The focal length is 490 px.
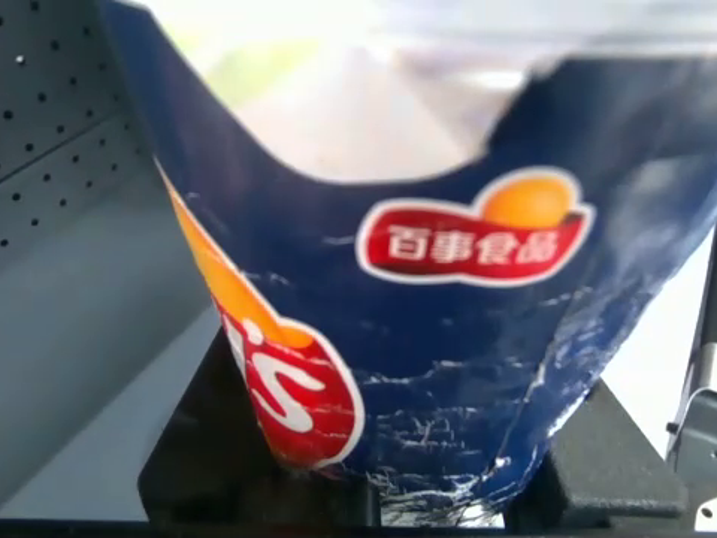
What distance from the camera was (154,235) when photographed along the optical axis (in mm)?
356

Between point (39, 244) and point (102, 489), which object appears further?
point (39, 244)

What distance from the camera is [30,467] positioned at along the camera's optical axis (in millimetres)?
239

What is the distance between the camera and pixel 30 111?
1.026ft

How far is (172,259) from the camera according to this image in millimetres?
340

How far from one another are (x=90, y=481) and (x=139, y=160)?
260 mm

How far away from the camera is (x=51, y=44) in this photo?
31.1 centimetres

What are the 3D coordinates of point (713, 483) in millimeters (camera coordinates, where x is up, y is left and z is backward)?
(-150, -248, -347)

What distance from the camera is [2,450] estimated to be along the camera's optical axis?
9.60 inches

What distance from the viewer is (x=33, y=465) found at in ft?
0.79

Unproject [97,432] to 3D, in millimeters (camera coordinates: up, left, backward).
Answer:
(-87, 138, -252)

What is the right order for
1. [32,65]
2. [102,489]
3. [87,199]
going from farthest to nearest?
[87,199] → [32,65] → [102,489]

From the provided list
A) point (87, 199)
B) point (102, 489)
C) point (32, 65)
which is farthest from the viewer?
point (87, 199)

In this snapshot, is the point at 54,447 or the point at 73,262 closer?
the point at 54,447

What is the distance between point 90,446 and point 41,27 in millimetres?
255

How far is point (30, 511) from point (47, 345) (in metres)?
0.10

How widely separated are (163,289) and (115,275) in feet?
0.12

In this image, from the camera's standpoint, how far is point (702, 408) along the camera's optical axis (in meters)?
0.36

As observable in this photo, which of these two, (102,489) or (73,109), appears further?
(73,109)

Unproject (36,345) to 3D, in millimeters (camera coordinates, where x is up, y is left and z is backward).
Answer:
(-47, 195, -287)

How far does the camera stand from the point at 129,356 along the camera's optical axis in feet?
0.94

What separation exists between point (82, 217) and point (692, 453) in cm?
48.8

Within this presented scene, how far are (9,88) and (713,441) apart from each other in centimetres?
53.8
